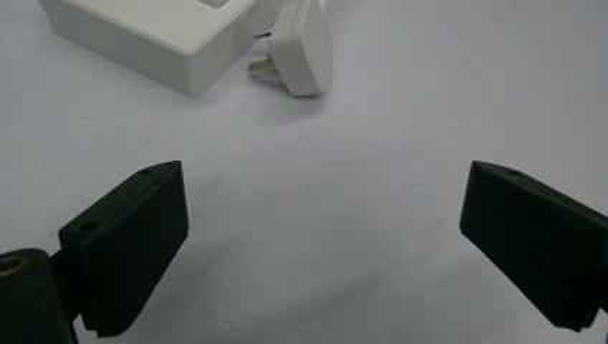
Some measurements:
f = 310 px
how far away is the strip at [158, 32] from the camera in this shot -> 13.1 cm
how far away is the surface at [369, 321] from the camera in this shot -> 10.4 cm
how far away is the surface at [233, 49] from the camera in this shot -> 15.6 cm
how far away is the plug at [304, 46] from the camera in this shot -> 12.9 cm
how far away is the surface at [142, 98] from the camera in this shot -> 14.2 cm
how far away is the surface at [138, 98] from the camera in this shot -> 14.1 cm
